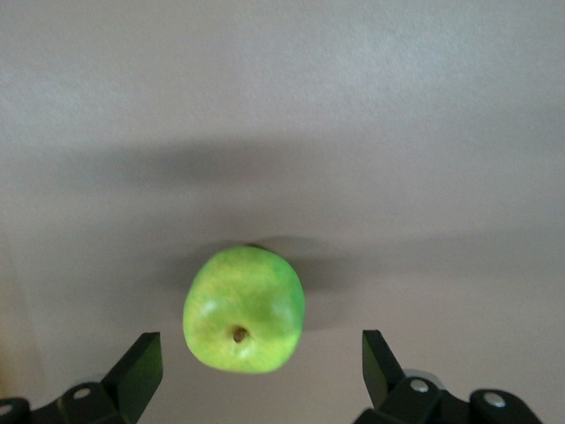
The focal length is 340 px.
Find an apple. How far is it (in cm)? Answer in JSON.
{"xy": [244, 310], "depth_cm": 19.5}
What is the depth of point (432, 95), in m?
0.223
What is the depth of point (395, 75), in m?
0.221
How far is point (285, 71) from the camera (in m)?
0.223
